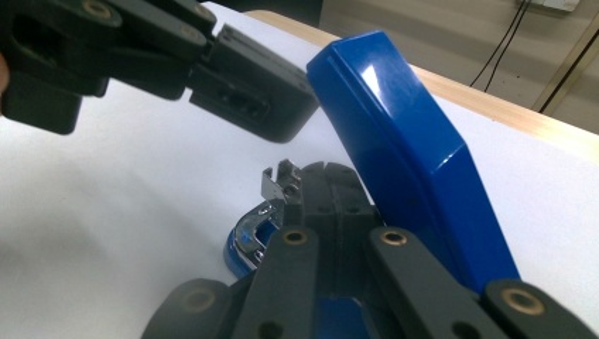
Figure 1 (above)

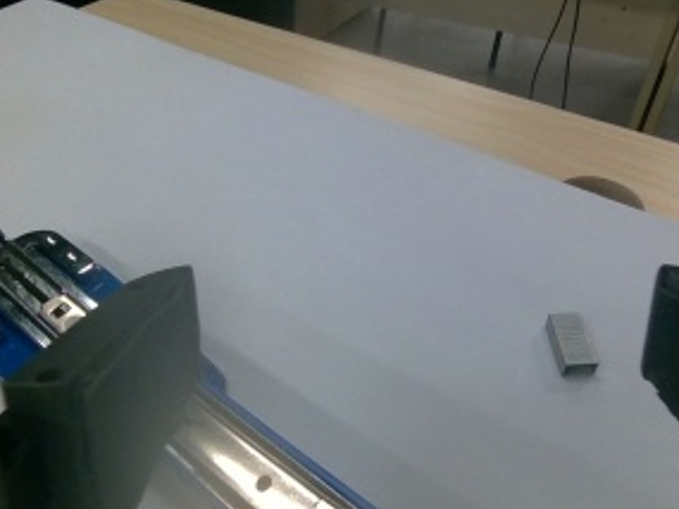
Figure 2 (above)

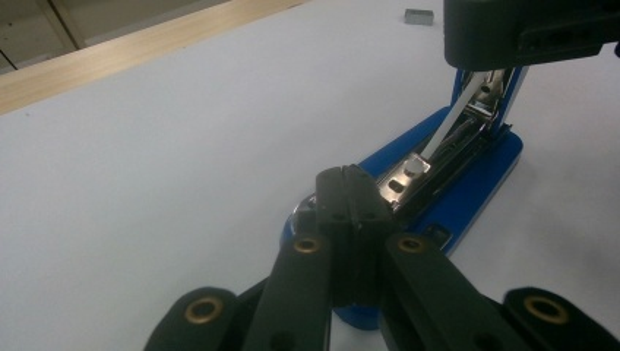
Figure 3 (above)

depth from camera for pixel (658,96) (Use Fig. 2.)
119.3cm
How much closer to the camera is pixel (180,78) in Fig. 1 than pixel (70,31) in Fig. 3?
98.9cm
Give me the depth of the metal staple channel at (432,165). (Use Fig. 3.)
12.6cm
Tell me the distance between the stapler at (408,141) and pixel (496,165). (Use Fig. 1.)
16.3cm
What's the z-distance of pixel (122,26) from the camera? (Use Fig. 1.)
7.3cm
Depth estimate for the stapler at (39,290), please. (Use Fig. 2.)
20.4cm
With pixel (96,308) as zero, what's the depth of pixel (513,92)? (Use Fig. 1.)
103.7cm
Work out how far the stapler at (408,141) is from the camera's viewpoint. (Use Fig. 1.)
8.3cm
